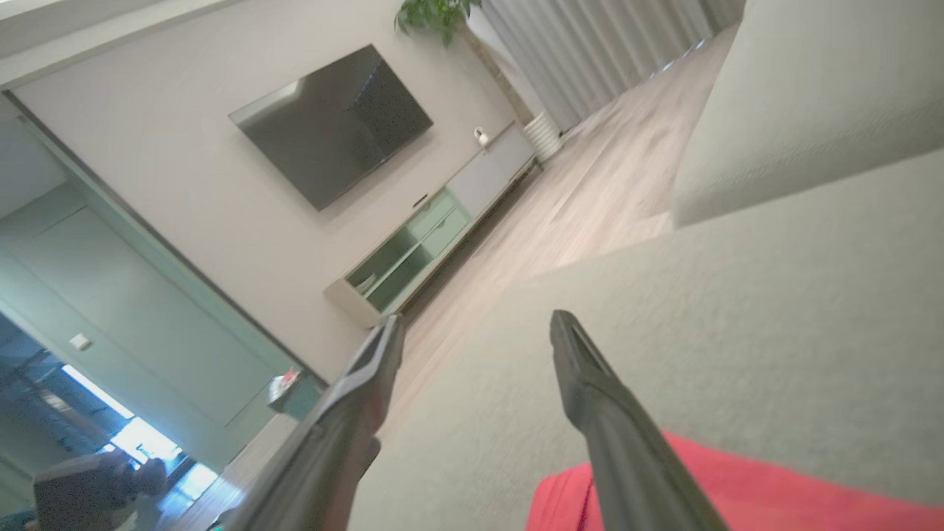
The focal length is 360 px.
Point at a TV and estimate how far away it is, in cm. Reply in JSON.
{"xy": [335, 122], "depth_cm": 239.0}
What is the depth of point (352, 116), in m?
2.465
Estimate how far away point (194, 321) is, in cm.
240.9
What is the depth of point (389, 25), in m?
2.823
